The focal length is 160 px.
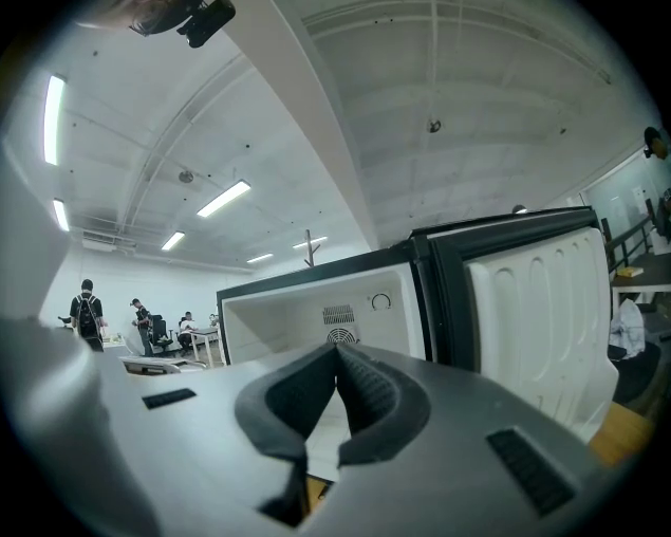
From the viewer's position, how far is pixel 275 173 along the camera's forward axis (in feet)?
8.962

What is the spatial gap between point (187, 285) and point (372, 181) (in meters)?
6.121

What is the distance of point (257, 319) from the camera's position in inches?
14.63

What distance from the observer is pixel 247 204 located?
339.6 cm

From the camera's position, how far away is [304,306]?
0.455m

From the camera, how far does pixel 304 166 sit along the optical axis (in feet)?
8.927

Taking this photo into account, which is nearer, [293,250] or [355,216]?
[355,216]

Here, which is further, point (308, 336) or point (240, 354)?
point (308, 336)

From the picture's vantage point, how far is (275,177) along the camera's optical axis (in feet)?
9.227

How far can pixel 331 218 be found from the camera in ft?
16.014

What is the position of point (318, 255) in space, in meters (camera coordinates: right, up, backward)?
(-0.604, 0.472, -5.646)

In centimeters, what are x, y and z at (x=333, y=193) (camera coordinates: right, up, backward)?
(-5.3, 185.0, -373.5)

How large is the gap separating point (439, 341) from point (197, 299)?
613.3 cm

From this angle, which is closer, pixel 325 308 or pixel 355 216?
pixel 325 308

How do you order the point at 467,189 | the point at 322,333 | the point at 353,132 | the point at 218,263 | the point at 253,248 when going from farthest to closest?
1. the point at 253,248
2. the point at 218,263
3. the point at 467,189
4. the point at 353,132
5. the point at 322,333

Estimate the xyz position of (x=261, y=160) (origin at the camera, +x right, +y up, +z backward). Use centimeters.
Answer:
(-129.3, 188.8, -231.7)

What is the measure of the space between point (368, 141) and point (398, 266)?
9.912 feet

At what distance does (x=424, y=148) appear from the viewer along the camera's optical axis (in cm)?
240.4

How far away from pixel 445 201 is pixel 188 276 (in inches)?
333.69

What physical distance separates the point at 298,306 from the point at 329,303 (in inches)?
3.99

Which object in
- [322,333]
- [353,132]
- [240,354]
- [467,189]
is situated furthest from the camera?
[467,189]

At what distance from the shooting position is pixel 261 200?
3.387m

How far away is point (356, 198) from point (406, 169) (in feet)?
7.627
